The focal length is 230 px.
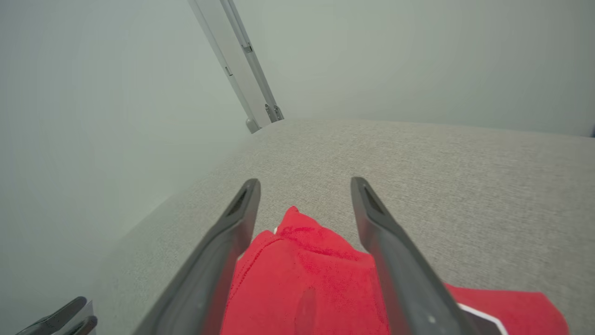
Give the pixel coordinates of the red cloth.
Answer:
[301,279]

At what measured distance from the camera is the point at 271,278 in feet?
0.61

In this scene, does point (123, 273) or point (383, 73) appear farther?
point (383, 73)

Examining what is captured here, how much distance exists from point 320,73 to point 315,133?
1.376ft

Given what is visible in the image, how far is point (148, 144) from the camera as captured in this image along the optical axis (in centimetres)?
72.4

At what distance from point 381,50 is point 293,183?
46.7 centimetres

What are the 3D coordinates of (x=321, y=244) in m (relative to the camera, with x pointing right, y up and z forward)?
(0.022, -0.069, 0.203)

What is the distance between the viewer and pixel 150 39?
679 mm

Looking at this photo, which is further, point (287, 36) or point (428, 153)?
point (287, 36)

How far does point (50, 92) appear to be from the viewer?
507 millimetres

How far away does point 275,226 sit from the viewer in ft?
0.87

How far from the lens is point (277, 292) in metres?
0.18

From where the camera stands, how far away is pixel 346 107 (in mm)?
782

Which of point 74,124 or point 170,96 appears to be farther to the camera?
point 170,96

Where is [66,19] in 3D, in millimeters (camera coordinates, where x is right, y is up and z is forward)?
(-557, 355, 518)

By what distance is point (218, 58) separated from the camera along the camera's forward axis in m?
0.85

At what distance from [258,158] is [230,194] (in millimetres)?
92

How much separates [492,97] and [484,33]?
138 mm
